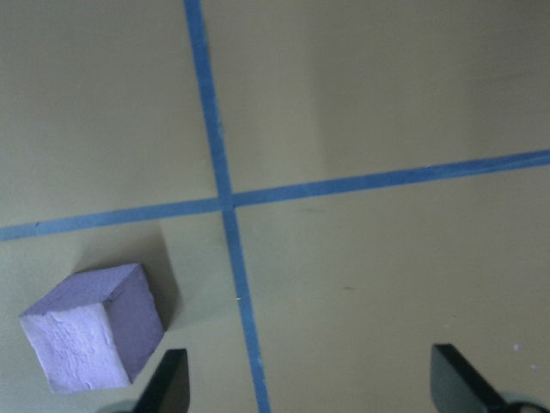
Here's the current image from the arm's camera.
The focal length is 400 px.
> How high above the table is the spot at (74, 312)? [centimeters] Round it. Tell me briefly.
It's 6 cm up.
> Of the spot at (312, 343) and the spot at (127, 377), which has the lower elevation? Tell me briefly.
The spot at (312, 343) is lower.
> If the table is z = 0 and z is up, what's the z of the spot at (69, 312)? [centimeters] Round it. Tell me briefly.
Its height is 6 cm.
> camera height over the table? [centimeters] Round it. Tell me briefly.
It's 26 cm up.
